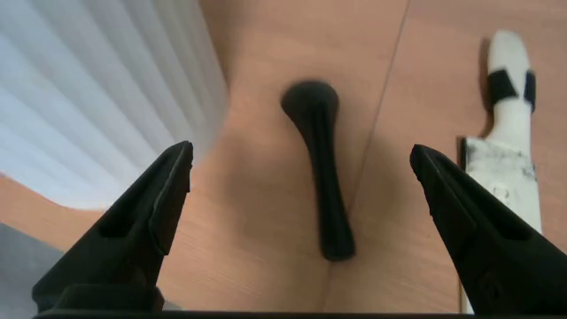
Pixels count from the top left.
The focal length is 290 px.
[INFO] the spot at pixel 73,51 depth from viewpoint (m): 0.114
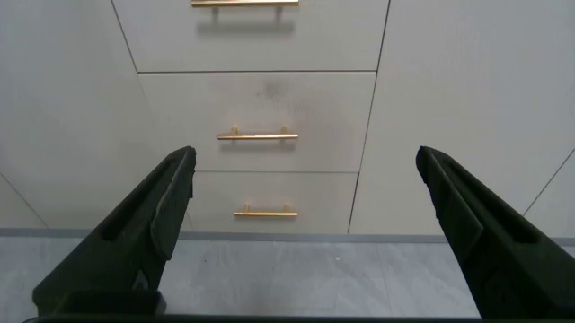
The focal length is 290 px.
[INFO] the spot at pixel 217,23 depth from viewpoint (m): 0.457
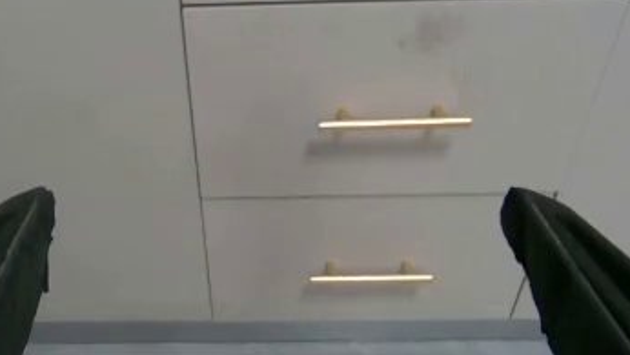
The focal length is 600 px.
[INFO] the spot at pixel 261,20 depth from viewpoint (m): 0.588
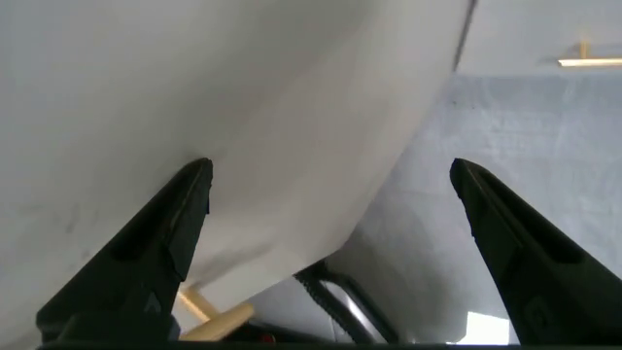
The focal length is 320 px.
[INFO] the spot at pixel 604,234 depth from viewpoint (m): 0.610
